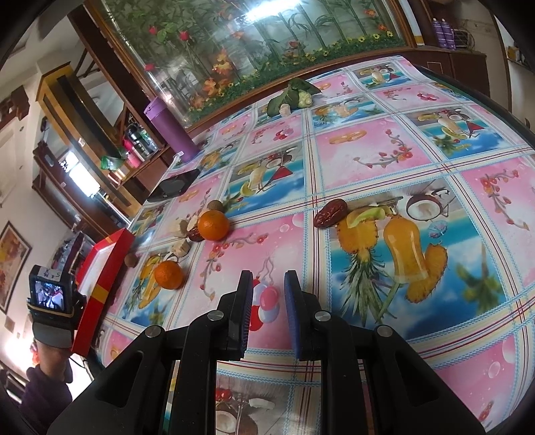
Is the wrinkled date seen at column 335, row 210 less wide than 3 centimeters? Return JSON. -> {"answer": true}
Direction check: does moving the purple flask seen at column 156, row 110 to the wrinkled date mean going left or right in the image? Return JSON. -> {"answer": "right"}
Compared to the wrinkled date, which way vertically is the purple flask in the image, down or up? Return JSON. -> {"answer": "up"}
